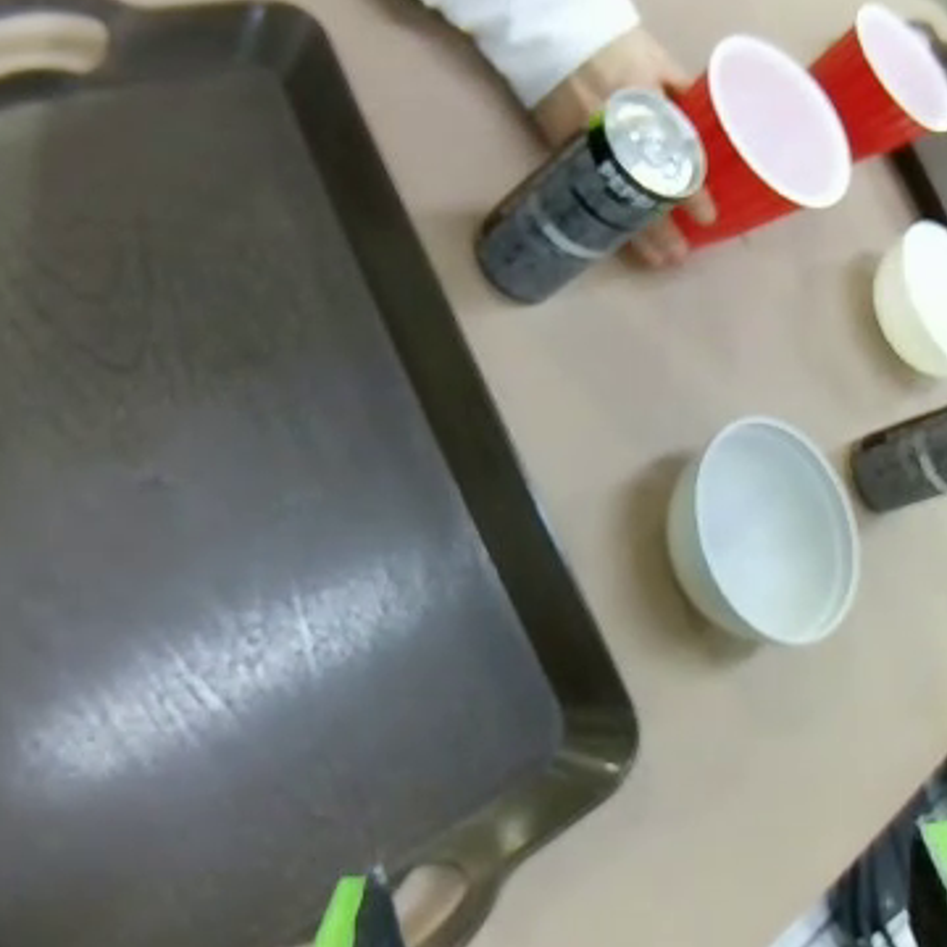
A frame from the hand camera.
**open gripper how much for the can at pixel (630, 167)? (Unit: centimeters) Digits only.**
4.7

